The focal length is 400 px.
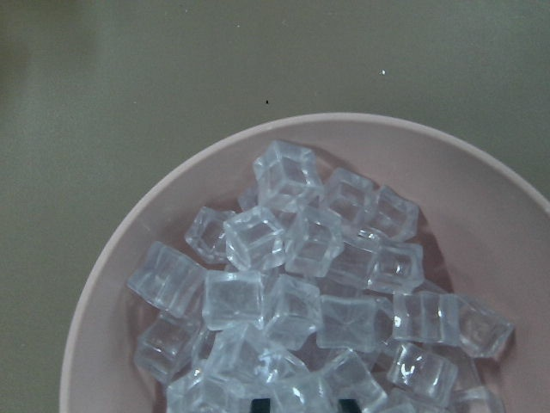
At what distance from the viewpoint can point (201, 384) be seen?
163 millimetres

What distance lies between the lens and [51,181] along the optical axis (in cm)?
26.6

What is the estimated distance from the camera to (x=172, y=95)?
0.903 ft

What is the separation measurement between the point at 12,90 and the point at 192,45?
13.2 cm

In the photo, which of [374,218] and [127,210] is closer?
[374,218]

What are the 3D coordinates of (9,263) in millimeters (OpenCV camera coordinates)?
(-169, 35, 254)

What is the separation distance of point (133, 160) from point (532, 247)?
22.8cm

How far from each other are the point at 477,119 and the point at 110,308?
0.790 ft

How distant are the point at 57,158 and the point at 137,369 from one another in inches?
6.43

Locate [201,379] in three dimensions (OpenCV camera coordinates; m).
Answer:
(-0.030, 0.070, 0.164)

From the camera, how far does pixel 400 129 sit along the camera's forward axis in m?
0.156

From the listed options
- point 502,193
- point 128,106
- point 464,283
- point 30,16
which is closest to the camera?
point 502,193

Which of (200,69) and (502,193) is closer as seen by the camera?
(502,193)

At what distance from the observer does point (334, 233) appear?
0.174m

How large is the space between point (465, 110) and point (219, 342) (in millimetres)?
211

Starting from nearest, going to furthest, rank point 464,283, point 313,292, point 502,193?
1. point 502,193
2. point 313,292
3. point 464,283

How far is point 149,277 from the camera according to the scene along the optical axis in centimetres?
17.2

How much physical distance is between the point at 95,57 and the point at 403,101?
8.56 inches

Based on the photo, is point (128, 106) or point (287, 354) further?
point (128, 106)

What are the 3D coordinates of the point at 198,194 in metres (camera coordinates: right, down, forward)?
(-0.034, -0.007, 0.178)

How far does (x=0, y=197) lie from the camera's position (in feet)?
0.869

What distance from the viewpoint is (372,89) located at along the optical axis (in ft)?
0.878

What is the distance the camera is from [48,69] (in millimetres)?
285
